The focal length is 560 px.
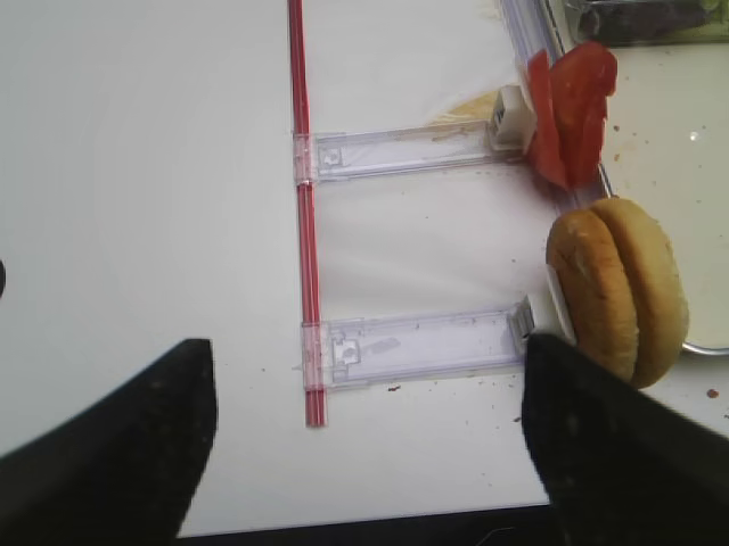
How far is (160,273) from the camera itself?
1.151 feet

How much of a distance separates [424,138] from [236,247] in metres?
0.147

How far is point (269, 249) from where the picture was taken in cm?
35.3

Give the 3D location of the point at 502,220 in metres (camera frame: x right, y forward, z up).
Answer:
(0.087, 0.354, 0.017)

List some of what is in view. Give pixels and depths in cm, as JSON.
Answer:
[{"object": "bun halves", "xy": [621, 290], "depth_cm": 23.4}]

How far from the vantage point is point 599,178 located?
338mm

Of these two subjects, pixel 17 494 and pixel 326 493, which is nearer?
pixel 17 494

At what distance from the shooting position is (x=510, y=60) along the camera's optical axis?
40.9cm

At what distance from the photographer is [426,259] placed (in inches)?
13.56

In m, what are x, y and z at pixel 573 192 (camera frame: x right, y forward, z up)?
(0.132, 0.356, 0.034)

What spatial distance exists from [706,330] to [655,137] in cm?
13.3

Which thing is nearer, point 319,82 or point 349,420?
point 349,420

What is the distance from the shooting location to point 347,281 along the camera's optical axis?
0.341 metres

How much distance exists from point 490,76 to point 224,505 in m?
0.324

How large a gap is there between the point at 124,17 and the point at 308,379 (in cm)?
32.9

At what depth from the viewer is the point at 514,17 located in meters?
0.425

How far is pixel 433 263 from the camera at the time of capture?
343mm

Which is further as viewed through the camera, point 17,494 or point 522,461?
point 522,461
